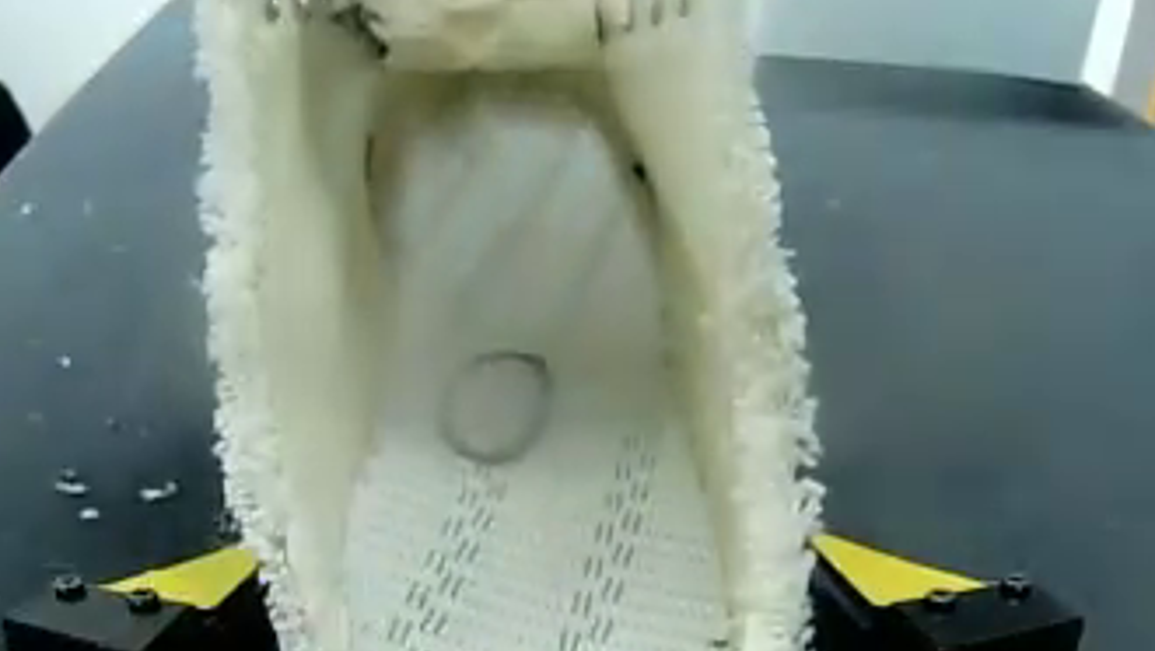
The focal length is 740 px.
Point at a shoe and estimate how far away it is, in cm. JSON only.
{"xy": [516, 407], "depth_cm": 13.8}
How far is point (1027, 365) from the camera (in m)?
0.17
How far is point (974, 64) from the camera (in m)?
0.42
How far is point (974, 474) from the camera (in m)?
0.14
